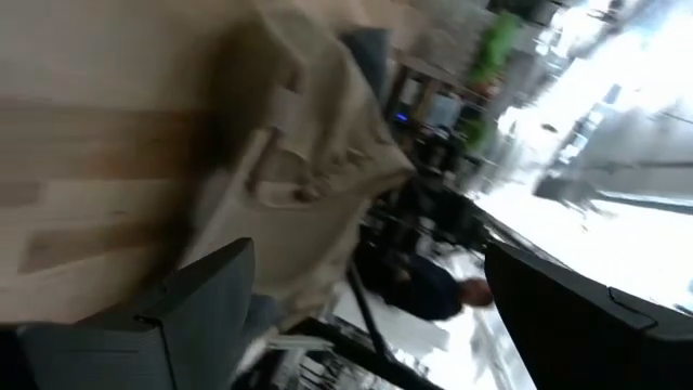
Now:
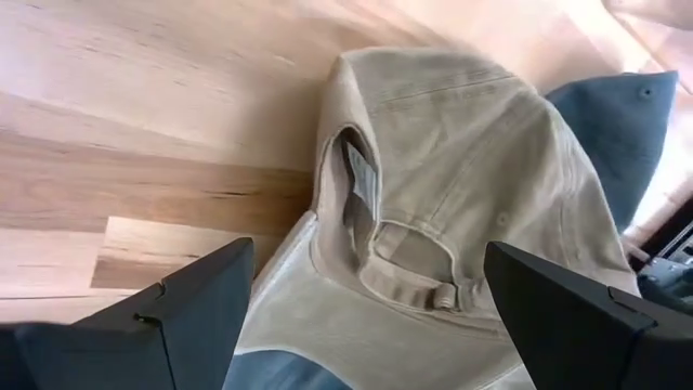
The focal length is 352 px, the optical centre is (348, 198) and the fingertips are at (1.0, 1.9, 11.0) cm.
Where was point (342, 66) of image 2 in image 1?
[270, 28]
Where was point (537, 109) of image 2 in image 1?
[339, 50]
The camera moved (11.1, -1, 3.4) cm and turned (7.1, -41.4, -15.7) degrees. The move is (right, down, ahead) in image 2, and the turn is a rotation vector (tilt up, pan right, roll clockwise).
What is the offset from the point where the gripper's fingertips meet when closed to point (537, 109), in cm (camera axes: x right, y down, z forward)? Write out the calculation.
In image 1: (339, 50)
Lens distortion: small
With the camera's turn undone = (339, 50) rotated by (-7.1, 41.4, 15.7) degrees = (686, 106)
Parallax in x = 686 - 537 = 149 px
Pixels from centre = 686 - 348 = 338 px
Depth = (focal length × move right - pixels from centre × move ahead) / parallax = (352 × 11.1 - 338 × 3.4) / 149 = (3907.2 - 1149.2) / 149 = 2758 / 149 = 18.5 cm
Right of the camera = (x - centre x) × depth / focal length = (537 - 348) × 18.5 / 352 = 9.9 cm
Down from the camera = (y - centre y) × depth / focal length = (109 - 198) × 18.5 / 352 = -4.7 cm
Offset = (right, down, depth) - fingertips = (9.9, -4.7, 18.5) - (1.0, 1.9, 11.0) = (8.9, -6.6, 7.5) cm
Is that point where the fingertips would close? no
